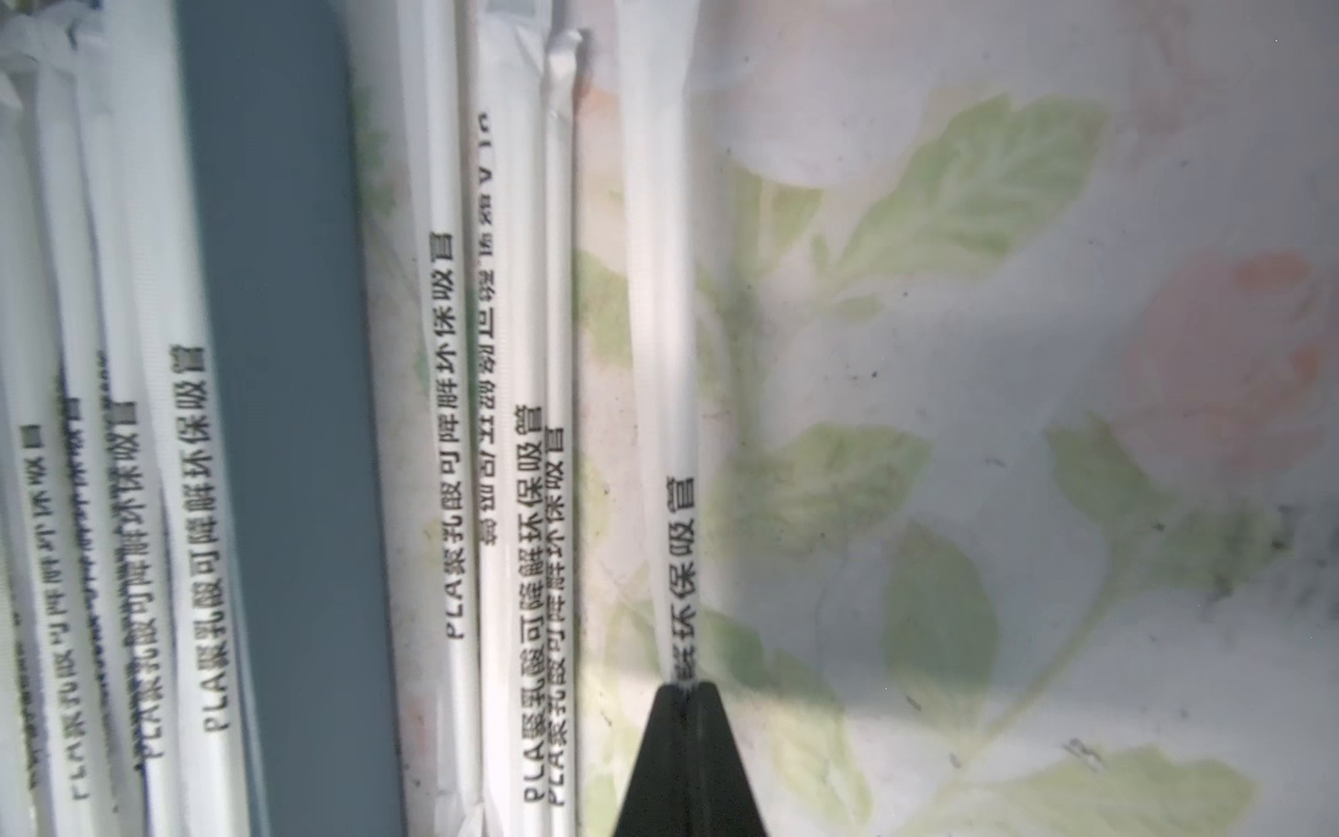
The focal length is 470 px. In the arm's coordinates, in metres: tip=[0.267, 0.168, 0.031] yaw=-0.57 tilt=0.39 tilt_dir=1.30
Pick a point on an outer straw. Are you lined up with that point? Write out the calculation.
Outer straw: at (658, 362)
Where the gripper would land: (683, 645)
Offset right in the image: about -0.005 m
Offset up in the image: about 0.063 m
Image right, in the arm's axes = (cos(yaw), sin(yaw)) = (cos(-0.57), sin(-0.57)) = (0.842, -0.540)
Image up, in the arm's axes = (-sin(yaw), cos(yaw)) = (0.540, 0.842)
Move = offset right * image right + offset up * image up = -0.005 * (0.842, -0.540) + 0.063 * (0.540, 0.842) = (0.030, 0.056) m
Target = tip + move = (0.267, 0.168) + (0.030, 0.056) = (0.297, 0.224) m
Length of the move = sqrt(0.030^2 + 0.056^2) = 0.064 m
Lined up (within 0.02 m)? 0.064 >= 0.02, so no
